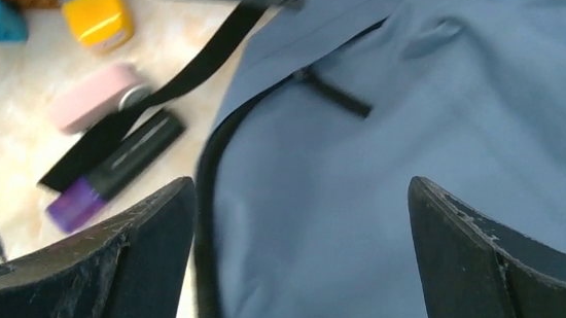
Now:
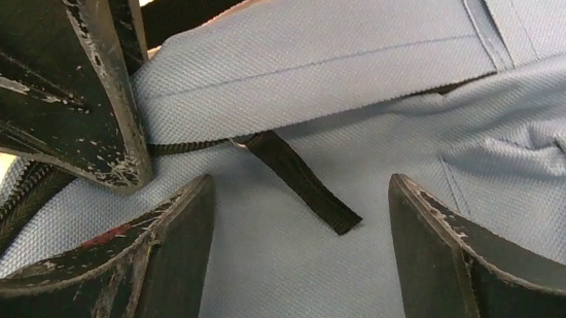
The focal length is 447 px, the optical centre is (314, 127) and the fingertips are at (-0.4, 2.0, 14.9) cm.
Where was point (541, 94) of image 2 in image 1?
[427, 2]
